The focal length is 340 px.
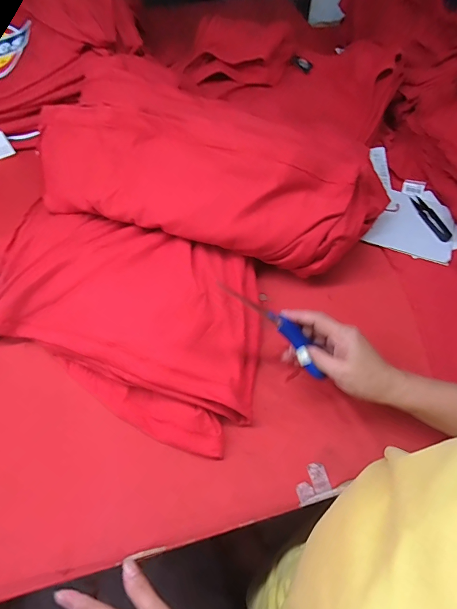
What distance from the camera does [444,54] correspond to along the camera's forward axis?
1.902 feet

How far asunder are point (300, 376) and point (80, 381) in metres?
0.284

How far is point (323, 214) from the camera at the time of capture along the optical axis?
17.19 inches

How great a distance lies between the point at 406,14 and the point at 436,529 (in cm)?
81.6

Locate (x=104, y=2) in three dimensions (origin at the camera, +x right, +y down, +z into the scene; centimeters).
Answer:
(-20.0, -48.8, 55.0)

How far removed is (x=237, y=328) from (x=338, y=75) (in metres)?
0.520

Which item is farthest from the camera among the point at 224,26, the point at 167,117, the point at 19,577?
the point at 224,26

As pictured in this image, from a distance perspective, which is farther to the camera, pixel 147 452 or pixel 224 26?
pixel 224 26

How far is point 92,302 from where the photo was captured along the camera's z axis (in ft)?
1.453

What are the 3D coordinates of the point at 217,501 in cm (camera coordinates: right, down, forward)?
(-1.2, 21.9, 37.8)

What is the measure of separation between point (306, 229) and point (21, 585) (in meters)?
0.502

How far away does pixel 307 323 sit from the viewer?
38.9 centimetres

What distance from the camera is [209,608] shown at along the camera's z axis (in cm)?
80.7

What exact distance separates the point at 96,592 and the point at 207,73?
2.656ft

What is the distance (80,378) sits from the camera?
44.1cm

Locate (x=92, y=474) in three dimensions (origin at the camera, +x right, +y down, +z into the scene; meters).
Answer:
(-0.162, 0.204, 0.409)

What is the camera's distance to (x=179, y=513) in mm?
377

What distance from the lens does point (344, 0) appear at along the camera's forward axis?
2.518 ft

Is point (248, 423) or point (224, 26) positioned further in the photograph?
point (224, 26)

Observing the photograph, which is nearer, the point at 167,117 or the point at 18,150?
the point at 167,117

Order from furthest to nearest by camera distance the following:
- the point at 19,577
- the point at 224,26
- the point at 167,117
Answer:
the point at 224,26 > the point at 167,117 > the point at 19,577

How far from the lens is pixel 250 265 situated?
0.488 metres

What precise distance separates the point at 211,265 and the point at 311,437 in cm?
25.6
